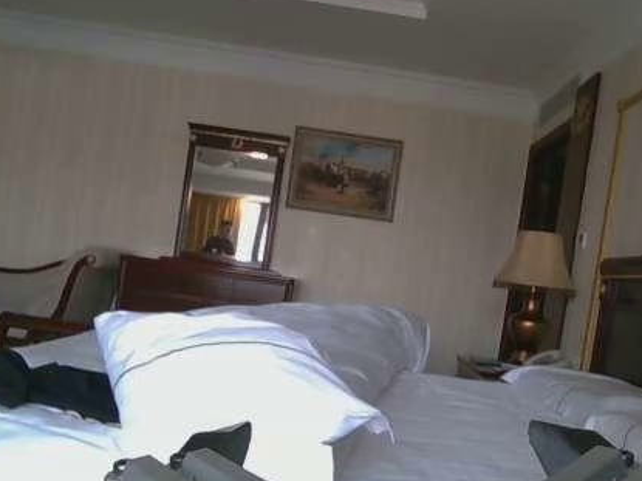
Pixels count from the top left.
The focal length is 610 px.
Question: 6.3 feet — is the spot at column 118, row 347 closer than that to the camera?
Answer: Yes.

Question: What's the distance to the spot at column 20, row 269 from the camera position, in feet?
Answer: 14.8 feet.

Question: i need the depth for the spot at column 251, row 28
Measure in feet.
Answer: 13.7 feet.

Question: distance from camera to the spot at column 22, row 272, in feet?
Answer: 14.6 feet.

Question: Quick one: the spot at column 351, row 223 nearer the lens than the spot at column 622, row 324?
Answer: No.

